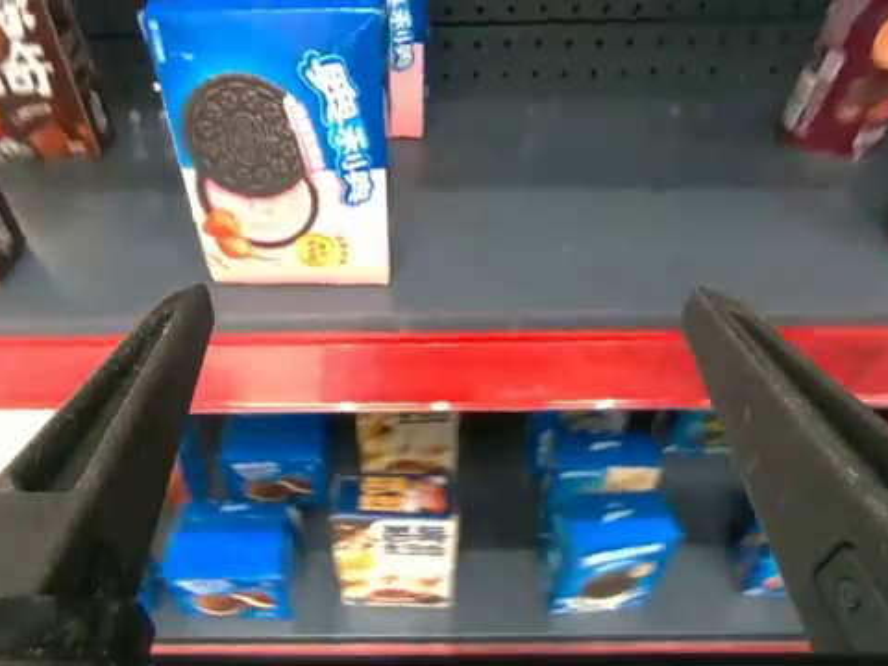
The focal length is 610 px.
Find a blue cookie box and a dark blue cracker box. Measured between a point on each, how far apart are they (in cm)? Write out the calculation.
Blue cookie box: at (228, 552), depth ≈ 55.8 cm
Dark blue cracker box: at (615, 530), depth ≈ 52.6 cm
Difference in the image plane ≈ 34.9 cm
Depth difference = 55.8 − 52.6 = 3.2 cm
Straight-line distance = √(difference in the image plane² + depth difference²) = √(34.9² + 3.2²) = 35.0 cm
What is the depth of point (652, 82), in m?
0.510
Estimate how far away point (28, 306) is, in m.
0.316
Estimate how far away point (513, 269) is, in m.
0.333
